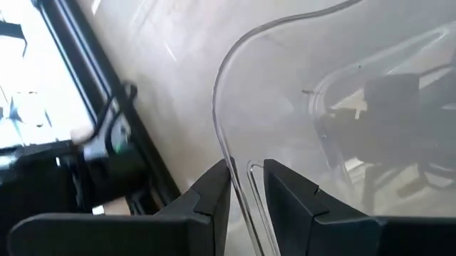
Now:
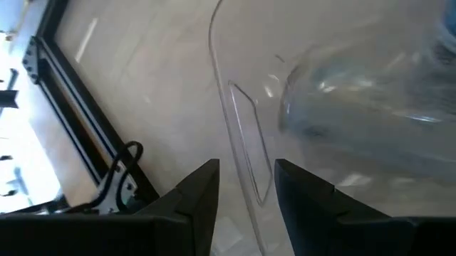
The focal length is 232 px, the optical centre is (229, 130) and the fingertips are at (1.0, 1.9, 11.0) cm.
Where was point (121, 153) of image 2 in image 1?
[116, 90]
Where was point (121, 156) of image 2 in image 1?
[115, 93]
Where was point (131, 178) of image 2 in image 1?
[125, 120]
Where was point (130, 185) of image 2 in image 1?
[123, 129]
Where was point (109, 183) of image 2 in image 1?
[102, 122]
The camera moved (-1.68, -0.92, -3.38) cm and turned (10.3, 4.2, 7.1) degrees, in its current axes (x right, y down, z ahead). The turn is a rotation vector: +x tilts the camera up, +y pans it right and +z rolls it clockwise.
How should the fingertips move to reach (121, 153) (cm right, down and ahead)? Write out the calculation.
Match in image 1: (116, 90)
Lens distortion: small
Corrected for the turn = (116, 90) rotated by (-10.3, -4.2, -7.1) degrees = (94, 147)
Disparity in x = 94 - 121 = -27 px
Pixels from centre = 94 - 229 = -135 px
Depth = (focal length * move right - pixels from centre * move ahead) / disparity = (232 * (-1.68) - (-135) * (-3.38)) / (-27) = (-389.76 - 456.3) / (-27) = -846.06 / (-27) = 31.3 cm
Right of the camera ≈ -14.7 cm
Down from the camera ≈ 3.2 cm
From the fingertips = (right, down, depth) - fingertips = (-14.7, 3.2, 31.3) - (1.0, 1.9, 11.0) = (-15.7, 1.3, 20.3) cm
Between the fingers? no
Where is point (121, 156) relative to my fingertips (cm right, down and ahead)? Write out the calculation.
Match in image 1: (115, 93)
Lens distortion: small
Corrected for the turn = (115, 93) rotated by (-10.3, -4.2, -7.1) degrees = (93, 150)
Disparity in x = 93 - 121 = -28 px
Pixels from centre = 93 - 229 = -136 px
Depth = (focal length * move right - pixels from centre * move ahead) / disparity = (232 * (-1.68) - (-136) * (-3.38)) / (-28) = (-389.76 - 459.68) / (-28) = -849.44 / (-28) = 30.3 cm
Right of the camera = (x - centre x) * depth / focal length = (121 - 229) * 30.3 / 232 = -14.1 cm
Down from the camera = (y - centre y) * depth / focal length = (156 - 130) * 30.3 / 232 = 3.4 cm
From the fingertips = (right, down, depth) - fingertips = (-14.1, 3.4, 30.3) - (1.0, 1.9, 11.0) = (-15.1, 1.5, 19.3) cm
Between the fingers? no
